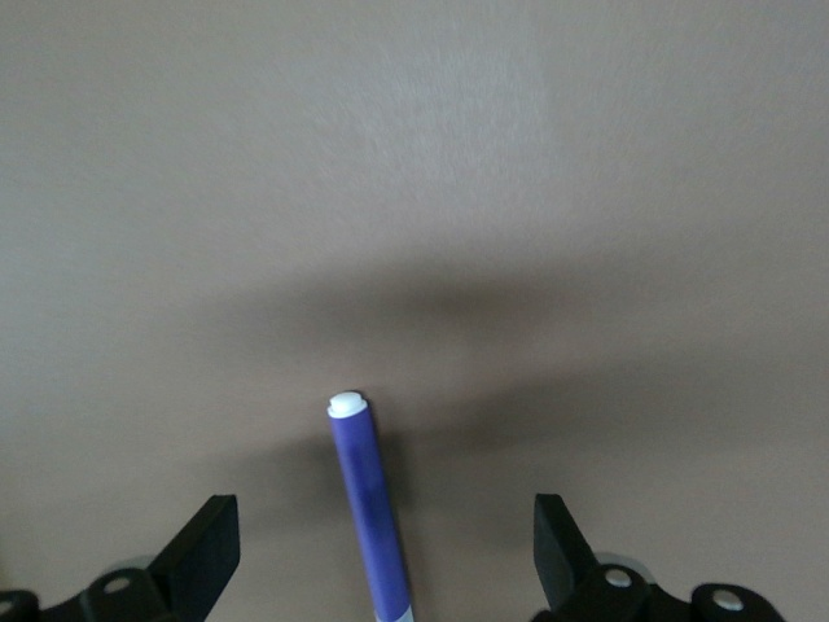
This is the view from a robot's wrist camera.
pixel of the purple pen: 367,504
